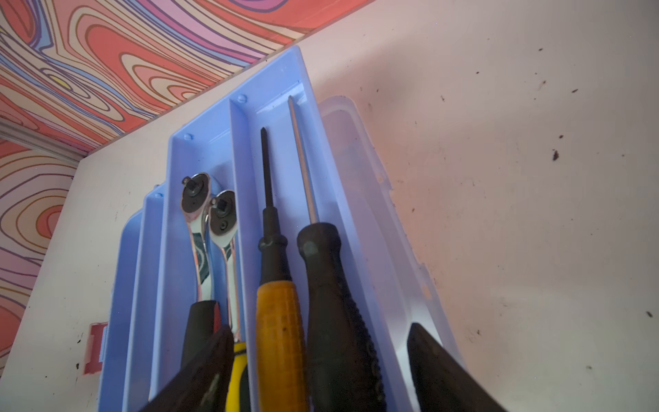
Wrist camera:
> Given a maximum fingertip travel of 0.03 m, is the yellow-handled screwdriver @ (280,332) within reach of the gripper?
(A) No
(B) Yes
B
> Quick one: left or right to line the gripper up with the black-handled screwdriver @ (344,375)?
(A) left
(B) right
B
